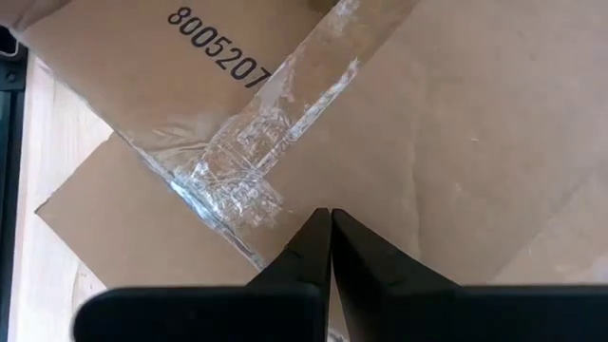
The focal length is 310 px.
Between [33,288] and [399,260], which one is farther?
[33,288]

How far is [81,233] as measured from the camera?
19.5 cm

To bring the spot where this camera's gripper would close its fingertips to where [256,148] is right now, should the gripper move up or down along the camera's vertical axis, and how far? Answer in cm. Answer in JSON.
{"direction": "up", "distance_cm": 2.7}

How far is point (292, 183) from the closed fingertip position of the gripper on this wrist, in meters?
0.020

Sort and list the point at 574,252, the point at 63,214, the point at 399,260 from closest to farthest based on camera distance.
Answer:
1. the point at 399,260
2. the point at 574,252
3. the point at 63,214

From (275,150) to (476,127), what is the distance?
0.070 metres

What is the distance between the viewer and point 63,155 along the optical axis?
21.6 cm

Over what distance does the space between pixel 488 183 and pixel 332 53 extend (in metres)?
0.071

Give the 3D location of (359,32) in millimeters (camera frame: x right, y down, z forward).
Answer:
(21, -51, 113)

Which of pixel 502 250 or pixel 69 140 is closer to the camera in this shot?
pixel 502 250

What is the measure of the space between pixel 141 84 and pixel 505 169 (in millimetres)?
149

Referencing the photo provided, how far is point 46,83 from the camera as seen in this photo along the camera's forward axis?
22.2 cm

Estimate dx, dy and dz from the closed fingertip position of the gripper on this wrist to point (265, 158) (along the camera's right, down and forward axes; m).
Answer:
(-0.024, -0.023, 0.004)

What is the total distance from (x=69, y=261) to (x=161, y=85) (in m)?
0.157

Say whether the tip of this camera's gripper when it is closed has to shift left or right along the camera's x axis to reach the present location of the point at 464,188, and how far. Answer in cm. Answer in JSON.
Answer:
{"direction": "right", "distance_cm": 4.4}

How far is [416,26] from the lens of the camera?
11.1 cm

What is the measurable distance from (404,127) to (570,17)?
0.219 feet

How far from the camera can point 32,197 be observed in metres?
0.217

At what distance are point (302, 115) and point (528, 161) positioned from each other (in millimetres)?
78

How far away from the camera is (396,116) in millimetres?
109

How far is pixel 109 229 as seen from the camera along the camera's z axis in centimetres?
19.1

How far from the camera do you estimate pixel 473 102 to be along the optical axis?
106 millimetres

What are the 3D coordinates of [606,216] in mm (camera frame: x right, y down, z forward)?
(97, 14, 98)

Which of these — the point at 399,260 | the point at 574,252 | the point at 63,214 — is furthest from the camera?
the point at 63,214

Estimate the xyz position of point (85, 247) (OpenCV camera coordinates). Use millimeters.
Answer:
(-138, 48, 194)

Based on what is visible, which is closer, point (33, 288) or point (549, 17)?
point (549, 17)

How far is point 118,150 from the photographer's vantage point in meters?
0.197
